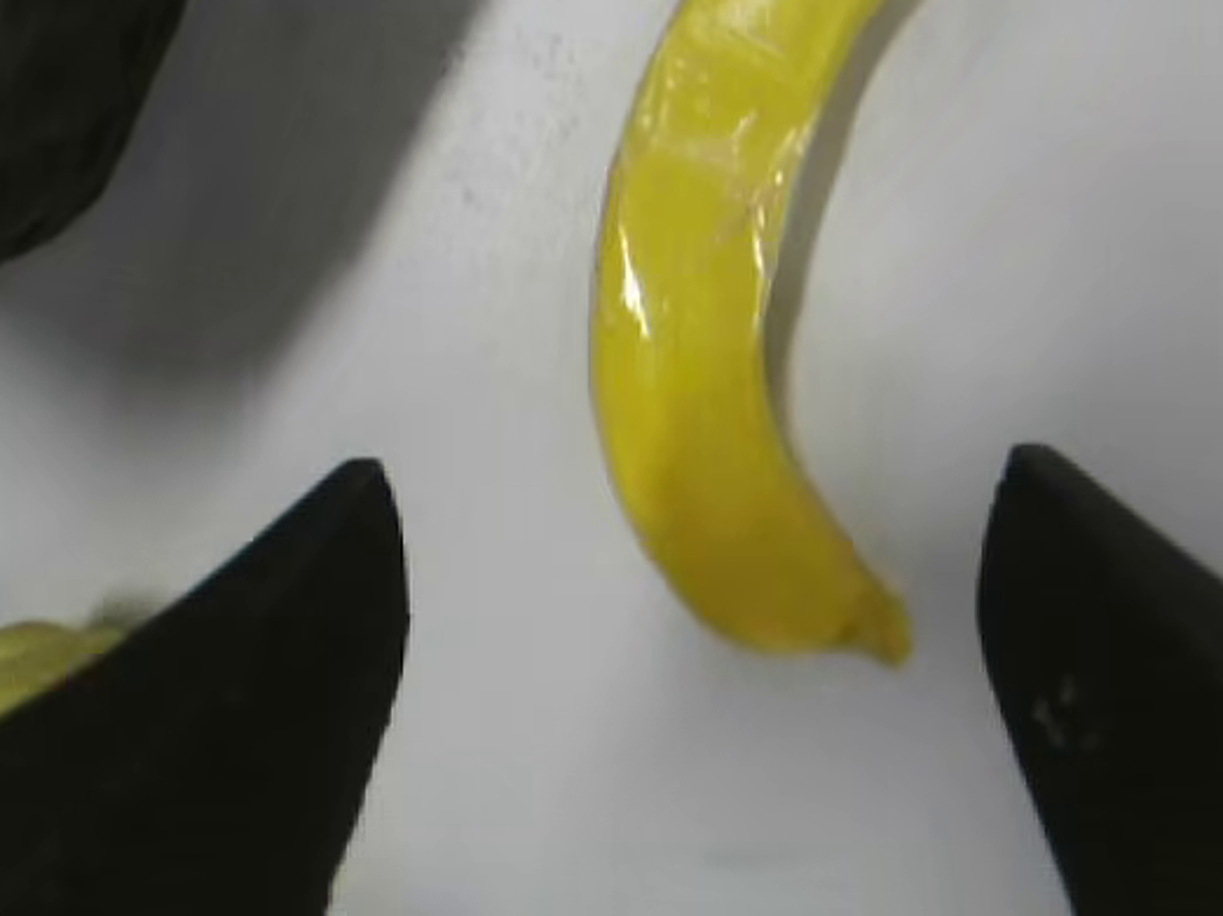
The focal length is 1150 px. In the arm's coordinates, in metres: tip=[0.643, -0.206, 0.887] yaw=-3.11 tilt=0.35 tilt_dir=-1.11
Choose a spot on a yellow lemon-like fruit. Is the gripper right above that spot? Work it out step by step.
Yellow lemon-like fruit: pixel (12, 671)
Going straight down, the gripper lands at: (757, 408)
Gap right in the image ~ -0.136 m
Gap up in the image ~ -0.050 m
Image right, in the arm's axes = (cos(yaw), sin(yaw)) = (cos(-3.11), sin(-3.11)) = (-1.000, -0.032)
Image up, in the arm's axes = (-sin(yaw), cos(yaw)) = (0.032, -1.000)
Move = gap right * image right + gap up * image up = -0.136 * (-1.000, -0.032) + (-0.050) * (0.032, -1.000) = (0.134, 0.054) m
New position = tip + move = (0.643, -0.206) + (0.134, 0.054) = (0.777, -0.152) m
Length of the move = sqrt(0.134**2 + 0.054**2) = 0.144 m
Lined up (within 0.02 m)? 0.144 >= 0.02, so no
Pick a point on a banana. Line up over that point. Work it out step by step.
Banana: pixel (704, 310)
Going straight down, the gripper lands at: (757, 408)
Gap right in the image ~ -0.009 m
Gap up in the image ~ 0.017 m
Image right, in the arm's axes = (cos(yaw), sin(yaw)) = (cos(-3.11), sin(-3.11)) = (-1.000, -0.032)
Image up, in the arm's axes = (-sin(yaw), cos(yaw)) = (0.032, -1.000)
Move = gap right * image right + gap up * image up = -0.009 * (-1.000, -0.032) + 0.017 * (0.032, -1.000) = (0.010, -0.017) m
New position = tip + move = (0.643, -0.206) + (0.010, -0.017) = (0.653, -0.223) m
Length of the move = sqrt(0.010**2 + (-0.017)**2) = 0.01972 m
Lined up before moving (within 0.02 m)? 0.01972 < 0.02, so yes
